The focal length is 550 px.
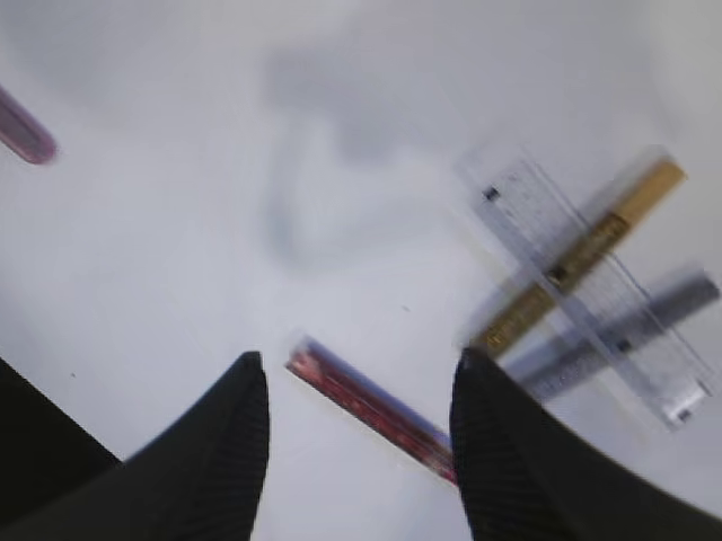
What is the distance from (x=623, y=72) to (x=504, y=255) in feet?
0.311

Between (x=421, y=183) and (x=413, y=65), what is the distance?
0.052 metres

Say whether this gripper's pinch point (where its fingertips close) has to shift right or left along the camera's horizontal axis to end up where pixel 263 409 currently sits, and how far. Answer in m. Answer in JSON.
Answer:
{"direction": "left", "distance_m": 0.019}

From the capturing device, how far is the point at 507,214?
25.7 centimetres

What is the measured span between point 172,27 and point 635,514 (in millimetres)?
243

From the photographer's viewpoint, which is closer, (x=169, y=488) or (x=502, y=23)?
(x=169, y=488)

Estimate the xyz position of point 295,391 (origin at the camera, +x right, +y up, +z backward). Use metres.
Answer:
(-0.035, -0.072, -0.280)

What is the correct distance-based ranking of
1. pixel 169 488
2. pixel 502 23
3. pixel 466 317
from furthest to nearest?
pixel 466 317 > pixel 502 23 > pixel 169 488

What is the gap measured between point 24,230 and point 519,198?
0.230m

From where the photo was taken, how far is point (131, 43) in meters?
0.240

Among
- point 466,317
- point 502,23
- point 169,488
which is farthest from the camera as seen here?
point 466,317

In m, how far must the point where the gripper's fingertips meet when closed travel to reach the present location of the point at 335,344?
0.155

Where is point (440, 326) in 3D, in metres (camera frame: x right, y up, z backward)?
(0.038, -0.038, -0.273)

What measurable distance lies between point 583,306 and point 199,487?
0.230 meters

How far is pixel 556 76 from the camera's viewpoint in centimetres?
24.4

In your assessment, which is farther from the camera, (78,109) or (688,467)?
(688,467)

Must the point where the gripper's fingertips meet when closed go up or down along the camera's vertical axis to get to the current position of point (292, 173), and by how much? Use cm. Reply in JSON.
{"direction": "up", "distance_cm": 6.0}

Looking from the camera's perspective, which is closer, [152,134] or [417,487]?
[152,134]

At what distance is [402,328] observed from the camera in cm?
27.3

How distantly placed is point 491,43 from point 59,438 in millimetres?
285

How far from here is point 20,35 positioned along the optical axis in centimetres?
23.8

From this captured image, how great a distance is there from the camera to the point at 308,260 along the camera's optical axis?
264mm

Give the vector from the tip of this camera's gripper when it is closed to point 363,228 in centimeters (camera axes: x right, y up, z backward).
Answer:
(0.1, 3.5, -13.9)

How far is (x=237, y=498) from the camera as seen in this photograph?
9.3 cm

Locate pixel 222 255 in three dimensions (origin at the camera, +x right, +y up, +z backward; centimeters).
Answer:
(-6.7, -0.3, -26.3)

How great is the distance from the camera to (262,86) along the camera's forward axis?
9.65 inches

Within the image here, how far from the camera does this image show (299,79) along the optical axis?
24.5 cm
